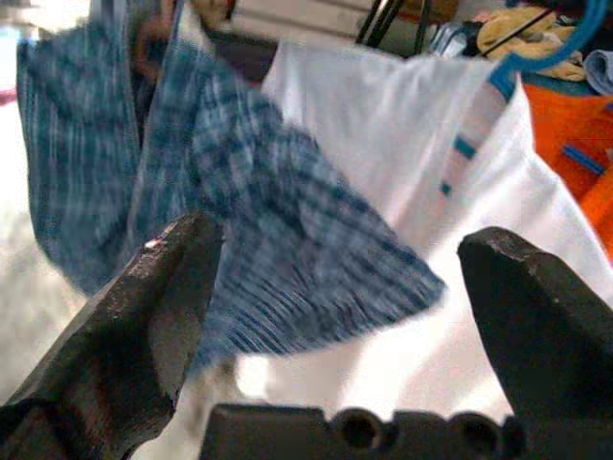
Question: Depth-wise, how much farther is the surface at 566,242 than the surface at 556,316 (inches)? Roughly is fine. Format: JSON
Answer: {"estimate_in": 7}

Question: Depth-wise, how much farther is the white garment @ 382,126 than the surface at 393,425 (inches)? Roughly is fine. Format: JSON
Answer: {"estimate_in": 10}

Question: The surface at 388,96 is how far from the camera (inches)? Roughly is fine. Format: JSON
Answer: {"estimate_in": 12}

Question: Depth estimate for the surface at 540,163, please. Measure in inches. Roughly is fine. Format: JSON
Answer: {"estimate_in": 10}

